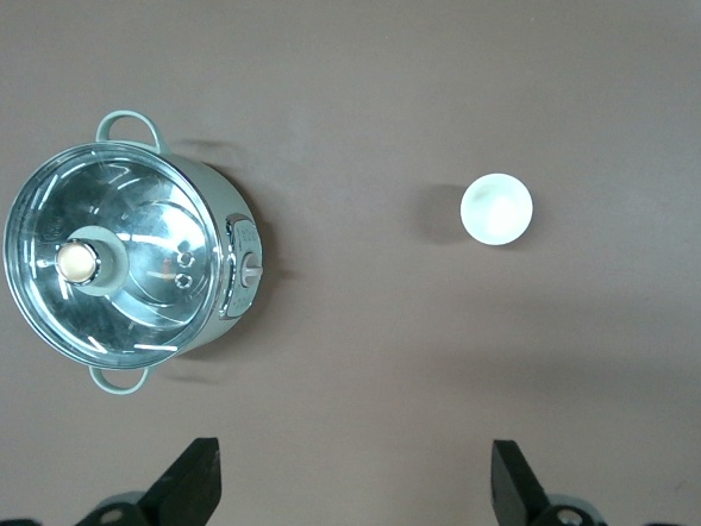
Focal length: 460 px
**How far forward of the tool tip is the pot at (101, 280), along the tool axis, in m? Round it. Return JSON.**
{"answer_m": 0.28}

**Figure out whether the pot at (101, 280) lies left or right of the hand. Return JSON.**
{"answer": "left"}

